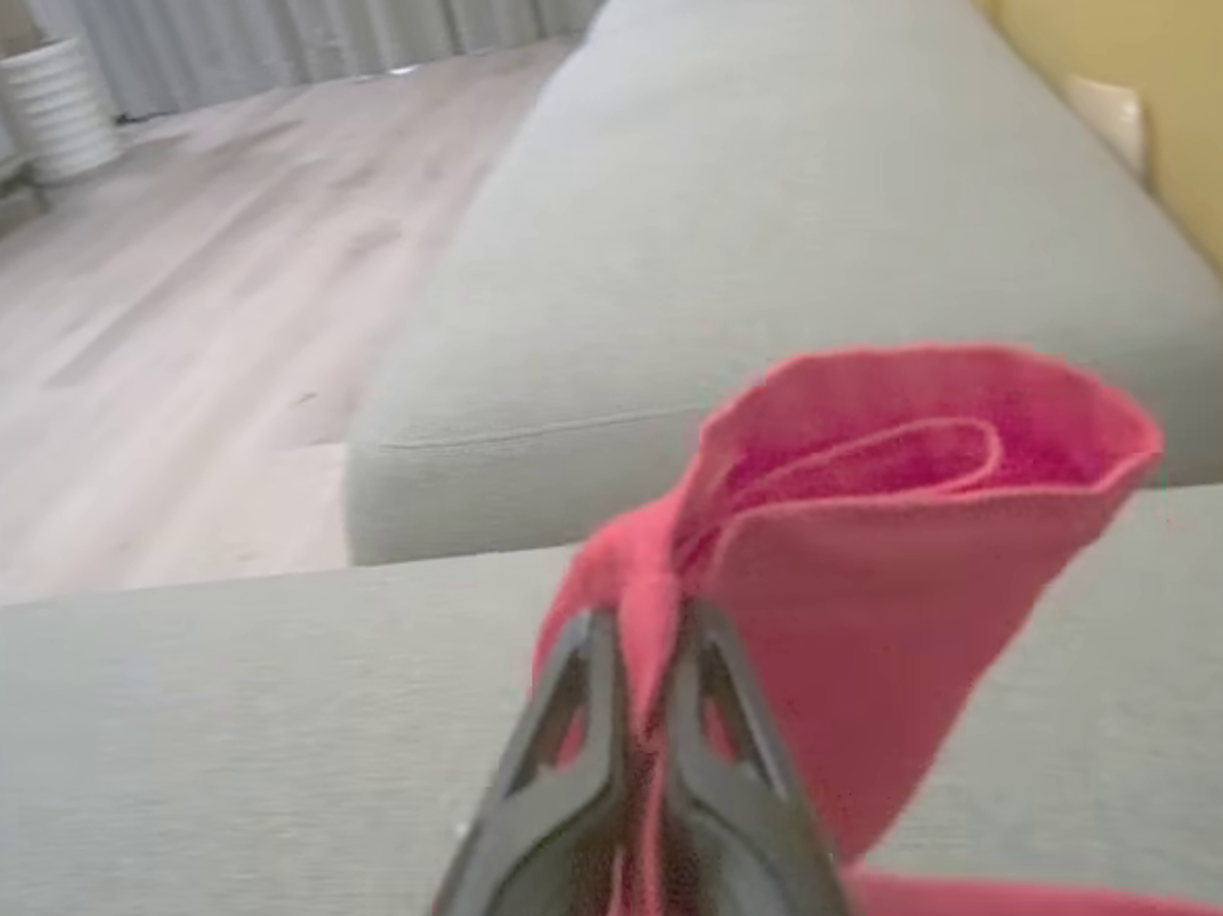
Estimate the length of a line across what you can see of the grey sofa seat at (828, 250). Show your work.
Physical size ≈ 51.1 cm
Edges: (421, 290), (1167, 218)
Size in pixels = √((1167 - 421)² + (290 - 218)²) = 749 px
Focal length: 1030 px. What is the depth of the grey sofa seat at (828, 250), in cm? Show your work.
Depth = focal length · physical size / size in pixels = 1030 · 51.1 / 749 = 70.3 cm
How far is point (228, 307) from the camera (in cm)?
190.8
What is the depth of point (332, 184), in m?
2.471
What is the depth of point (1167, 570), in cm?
34.6
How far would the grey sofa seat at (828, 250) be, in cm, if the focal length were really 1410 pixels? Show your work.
Depth = focal length · physical size / size in pixels = 1410 · 51.1 / 749 = 96.2 cm
